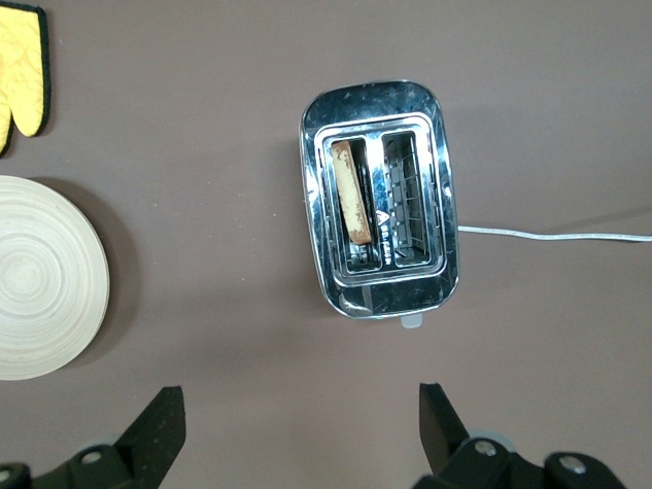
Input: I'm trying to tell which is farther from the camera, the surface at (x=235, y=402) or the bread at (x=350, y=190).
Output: the surface at (x=235, y=402)
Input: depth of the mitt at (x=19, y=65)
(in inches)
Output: about 22.5 inches
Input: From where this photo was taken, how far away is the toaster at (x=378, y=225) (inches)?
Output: about 16.4 inches
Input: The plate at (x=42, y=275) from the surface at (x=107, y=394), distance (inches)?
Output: about 8.4 inches
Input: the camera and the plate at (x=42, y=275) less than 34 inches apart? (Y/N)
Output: Y
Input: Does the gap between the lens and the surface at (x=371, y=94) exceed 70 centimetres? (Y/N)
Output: N
